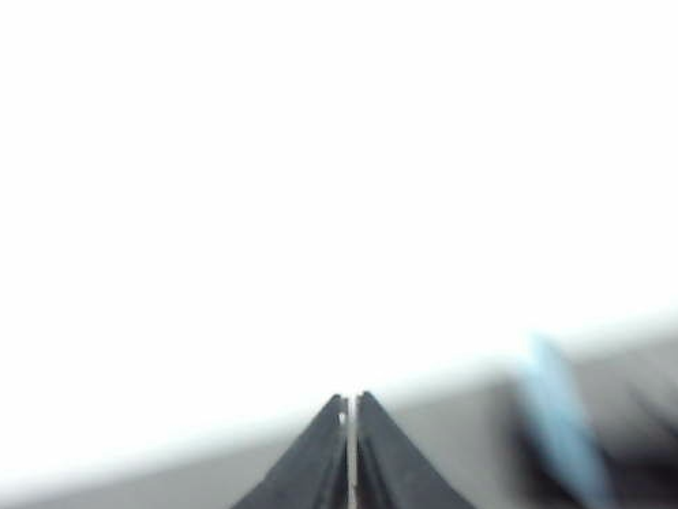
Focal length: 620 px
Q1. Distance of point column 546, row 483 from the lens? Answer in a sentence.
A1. Point column 546, row 483 sits about 28.8 inches away.

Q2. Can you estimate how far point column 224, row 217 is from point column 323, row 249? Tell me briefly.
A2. 5.3 inches or so.

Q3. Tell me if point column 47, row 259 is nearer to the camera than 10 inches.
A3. No

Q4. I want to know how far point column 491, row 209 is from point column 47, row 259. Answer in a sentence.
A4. It's about 22.2 inches.

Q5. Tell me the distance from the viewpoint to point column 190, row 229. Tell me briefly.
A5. Around 29.7 inches.

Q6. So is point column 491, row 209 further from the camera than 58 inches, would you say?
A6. No

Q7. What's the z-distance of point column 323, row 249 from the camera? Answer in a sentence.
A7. I'd say 31.9 inches.

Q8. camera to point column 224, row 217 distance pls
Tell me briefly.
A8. 29.9 inches or so.

